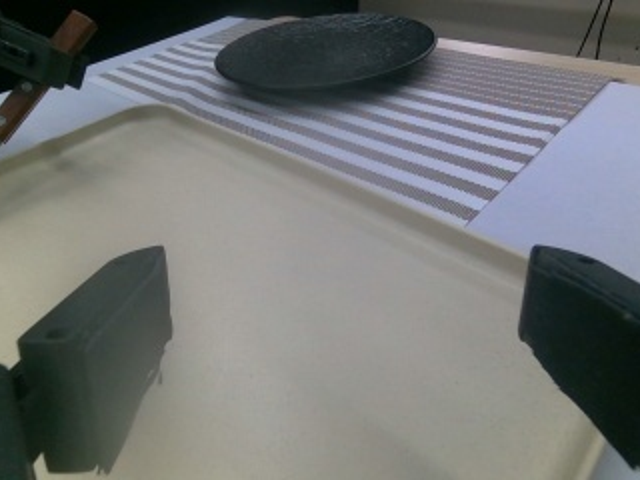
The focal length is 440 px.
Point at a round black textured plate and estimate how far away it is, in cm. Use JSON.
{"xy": [319, 53], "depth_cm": 43.7}
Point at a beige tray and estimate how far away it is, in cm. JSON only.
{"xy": [355, 373], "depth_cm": 16.4}
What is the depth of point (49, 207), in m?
0.281
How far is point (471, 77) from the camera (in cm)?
36.9
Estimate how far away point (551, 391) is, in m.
0.149
